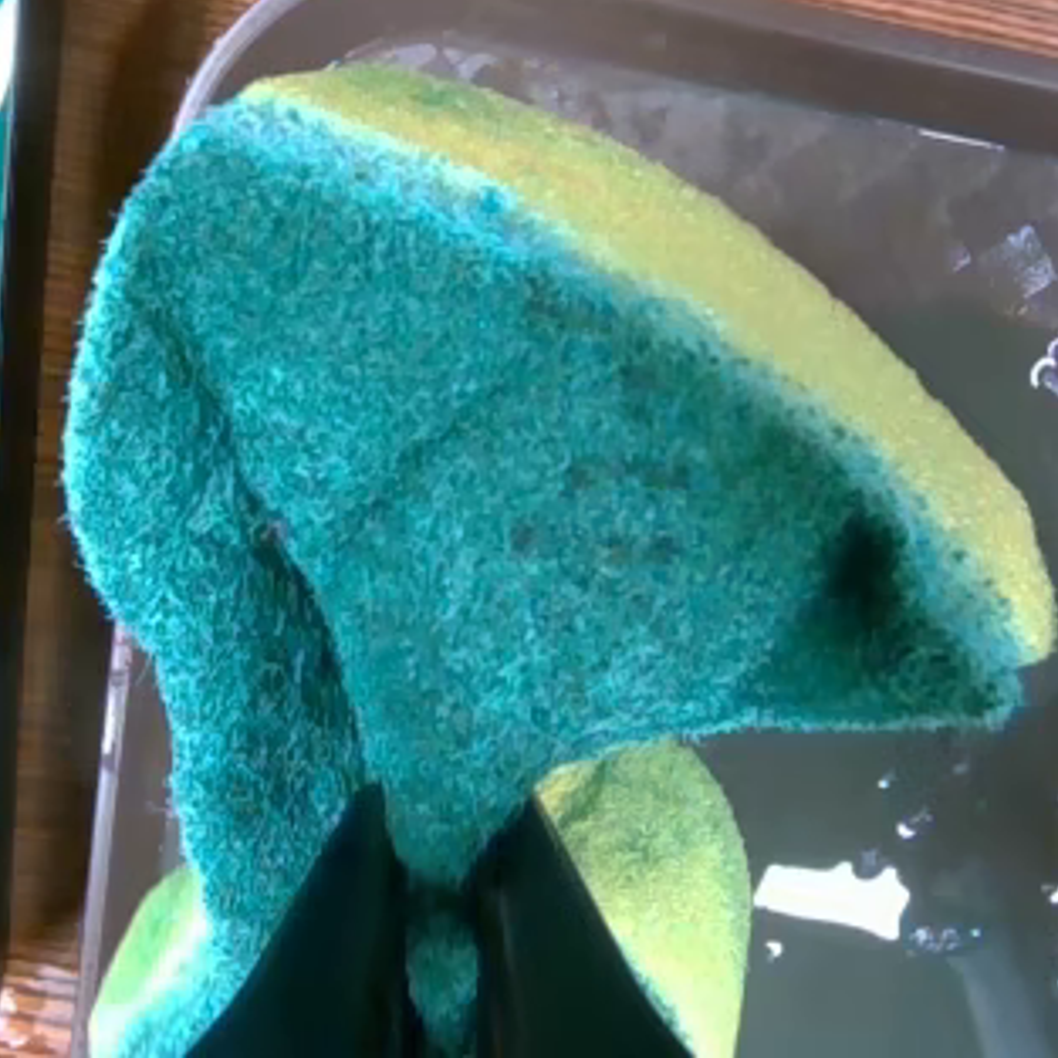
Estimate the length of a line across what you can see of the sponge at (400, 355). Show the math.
True size ~ 5.3 cm
Edge pixels: (289, 80), (565, 763)
Apparent size = sqrt((565 - 289)**2 + (763 - 80)**2) = 737 px
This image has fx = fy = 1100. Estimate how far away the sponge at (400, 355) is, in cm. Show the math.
Distance from the camera = focal length * true size / apparent size = 1100 * 5.3 / 737 = 7.9 cm
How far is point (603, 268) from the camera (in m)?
0.070
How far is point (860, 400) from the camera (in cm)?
7.5
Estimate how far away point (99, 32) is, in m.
0.196
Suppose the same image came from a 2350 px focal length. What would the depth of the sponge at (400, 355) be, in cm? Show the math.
Distance from the camera = focal length * true size / apparent size = 2350 * 5.3 / 737 = 16.9 cm
